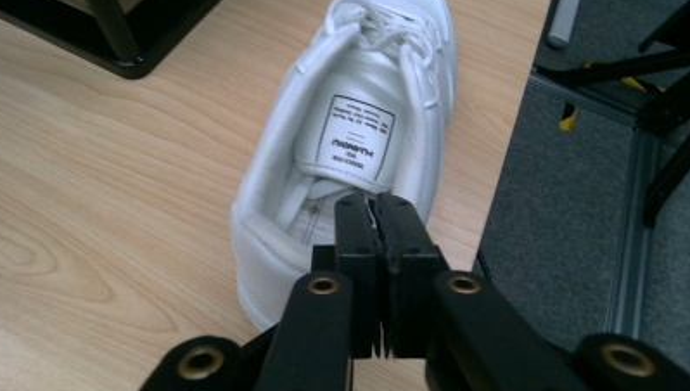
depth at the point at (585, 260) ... 98.7 centimetres.
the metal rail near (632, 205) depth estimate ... 106.6 centimetres.
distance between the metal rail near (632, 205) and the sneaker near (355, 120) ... 119.2 centimetres.
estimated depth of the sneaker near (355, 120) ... 19.1 centimetres.
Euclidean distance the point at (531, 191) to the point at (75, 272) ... 108.1 centimetres.
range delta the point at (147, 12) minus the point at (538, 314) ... -64.2 centimetres.
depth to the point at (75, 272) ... 20.7 centimetres.
